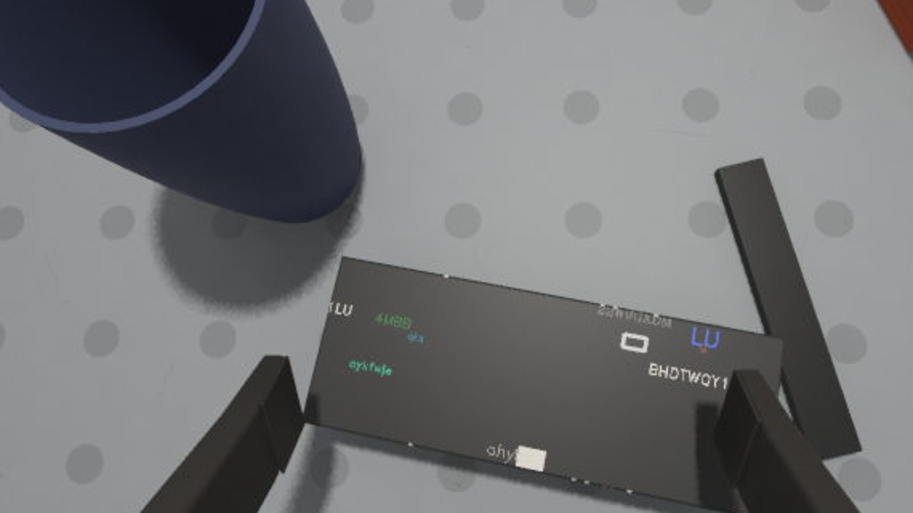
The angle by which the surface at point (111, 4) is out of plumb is 3 deg.
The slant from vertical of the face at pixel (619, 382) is 90 deg.
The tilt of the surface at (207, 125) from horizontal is 90 deg.
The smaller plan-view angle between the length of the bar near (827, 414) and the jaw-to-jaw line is 75 deg.
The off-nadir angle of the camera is 15 deg.
